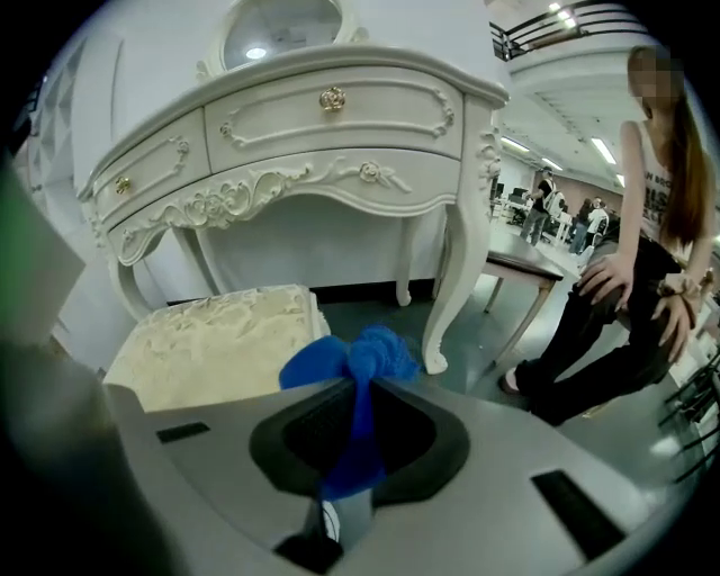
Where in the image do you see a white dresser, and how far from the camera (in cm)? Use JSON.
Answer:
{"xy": [316, 136], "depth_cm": 17.1}

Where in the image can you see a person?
(630,282)

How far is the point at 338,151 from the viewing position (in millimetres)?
184

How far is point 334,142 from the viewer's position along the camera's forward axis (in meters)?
0.176

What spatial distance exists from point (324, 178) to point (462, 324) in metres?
0.759

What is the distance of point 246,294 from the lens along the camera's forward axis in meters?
0.218

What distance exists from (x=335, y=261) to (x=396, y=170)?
57.7 centimetres

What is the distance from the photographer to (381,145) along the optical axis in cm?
17.8

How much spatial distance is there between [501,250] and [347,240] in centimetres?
55.3

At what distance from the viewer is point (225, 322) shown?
170mm

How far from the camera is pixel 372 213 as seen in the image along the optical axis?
230 millimetres

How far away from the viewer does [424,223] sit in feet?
2.242

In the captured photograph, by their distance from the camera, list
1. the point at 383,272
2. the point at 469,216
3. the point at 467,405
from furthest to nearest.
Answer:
the point at 383,272 → the point at 469,216 → the point at 467,405

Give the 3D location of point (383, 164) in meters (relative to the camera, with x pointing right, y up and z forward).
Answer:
(0.026, 0.167, 0.192)

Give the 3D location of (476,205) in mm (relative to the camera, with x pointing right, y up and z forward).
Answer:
(198, 152, 246)

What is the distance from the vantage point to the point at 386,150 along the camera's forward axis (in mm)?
181

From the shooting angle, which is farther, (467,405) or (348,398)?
(348,398)

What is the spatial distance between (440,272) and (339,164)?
2.429 ft

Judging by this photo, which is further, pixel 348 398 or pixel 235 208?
pixel 235 208

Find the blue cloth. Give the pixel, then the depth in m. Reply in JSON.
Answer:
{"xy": [354, 361], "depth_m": 0.108}
